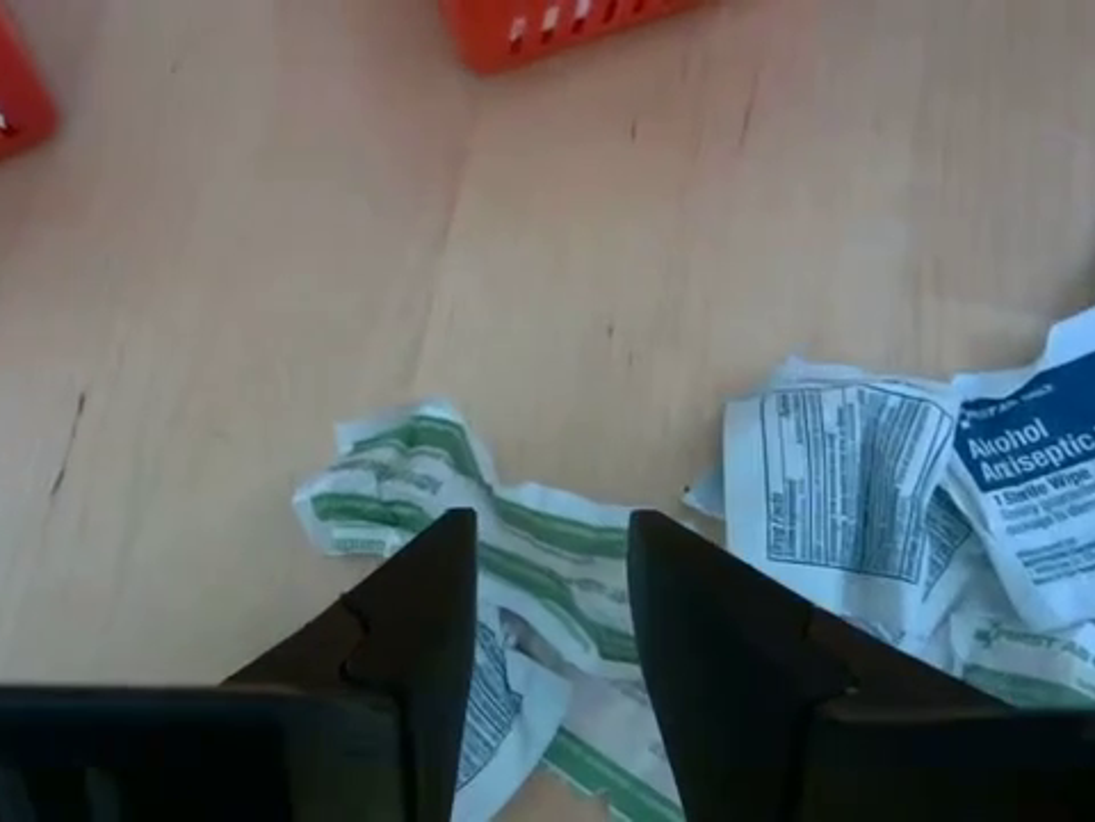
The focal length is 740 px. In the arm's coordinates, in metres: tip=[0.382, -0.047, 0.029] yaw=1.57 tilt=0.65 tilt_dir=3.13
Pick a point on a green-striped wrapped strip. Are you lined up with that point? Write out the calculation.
Green-striped wrapped strip: at (530, 560)
Where the gripper would land if lowered vertically: (516, 567)
Gap right in the image ≈ 0.003 m
Gap up in the image ≈ 0.002 m
Image right, in the arm's axes = (cos(yaw), sin(yaw)) = (cos(1.57), sin(1.57)) = (0.001, 1.000)
Image up, in the arm's axes = (-sin(yaw), cos(yaw)) = (-1.000, 0.001)
Move = gap right × image right + gap up × image up = 0.003 × (0.001, 1.000) + 0.002 × (-1.000, 0.001) = (-0.002, 0.003) m
Target = tip + move = (0.382, -0.047) + (-0.002, 0.003) = (0.380, -0.044) m
Distance to move = √((-0.002)² + 0.003²) = 0.004 m
Lined up (within 0.02 m)? 0.004 < 0.02, so yes
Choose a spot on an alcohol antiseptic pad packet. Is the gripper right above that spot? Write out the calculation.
Alcohol antiseptic pad packet: at (1077, 466)
Where the gripper would land if lowered vertically: (516, 567)
Gap right in the image ≈ 0.104 m
Gap up in the image ≈ 0.017 m
Image right, in the arm's axes = (cos(yaw), sin(yaw)) = (cos(1.57), sin(1.57)) = (0.001, 1.000)
Image up, in the arm's axes = (-sin(yaw), cos(yaw)) = (-1.000, 0.001)
Move = gap right × image right + gap up × image up = 0.104 × (0.001, 1.000) + 0.017 × (-1.000, 0.001) = (-0.017, 0.104) m
Target = tip + move = (0.382, -0.047) + (-0.017, 0.104) = (0.365, 0.057) m
Distance to move = √((-0.017)² + 0.104²) = 0.105 m
Lined up (within 0.02 m)? 0.105 ≥ 0.02, so no
